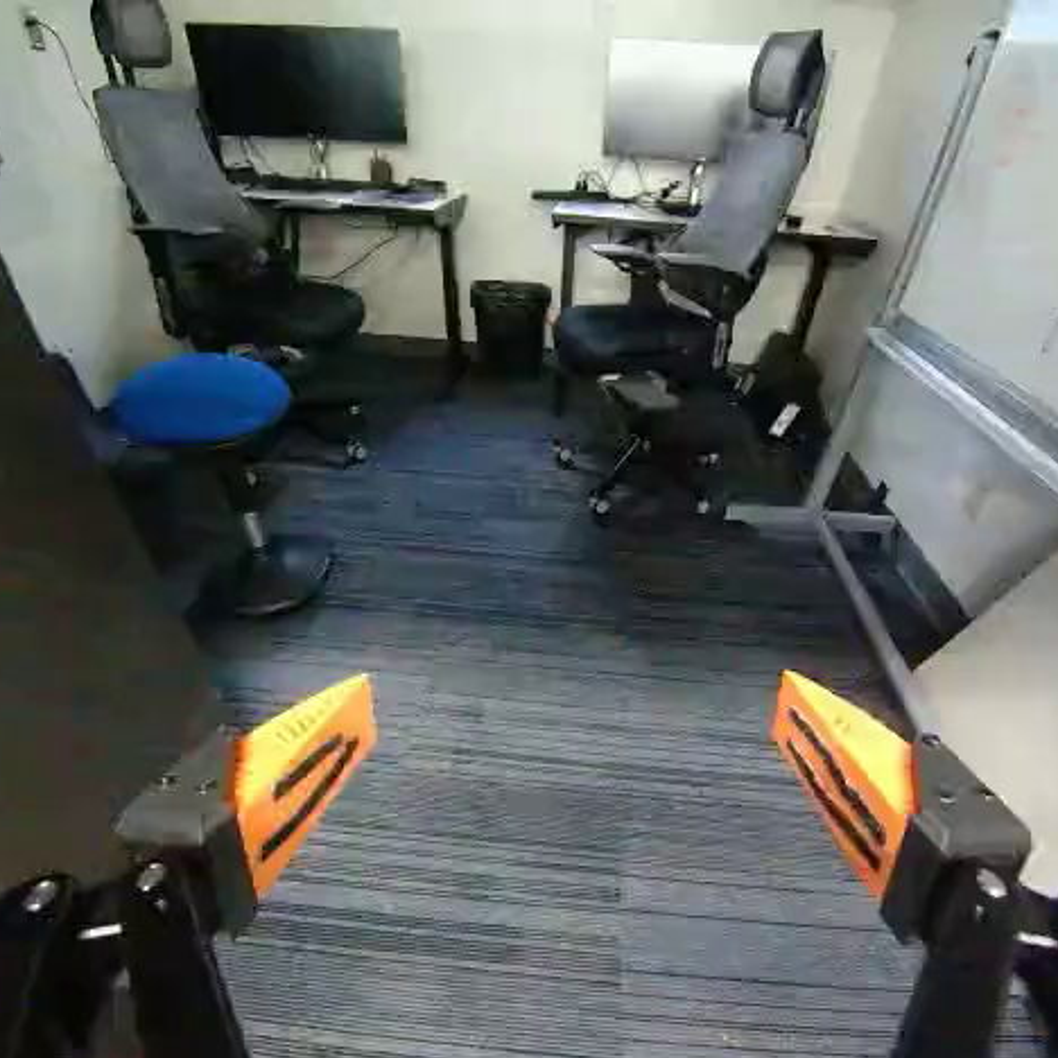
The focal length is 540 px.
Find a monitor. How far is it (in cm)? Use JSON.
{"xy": [267, 80], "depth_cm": 205.9}
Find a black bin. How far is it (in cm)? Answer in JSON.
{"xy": [509, 310], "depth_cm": 250.8}
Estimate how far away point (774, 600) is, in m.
1.520
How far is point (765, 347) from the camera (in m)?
2.683
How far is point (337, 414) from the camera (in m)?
2.262
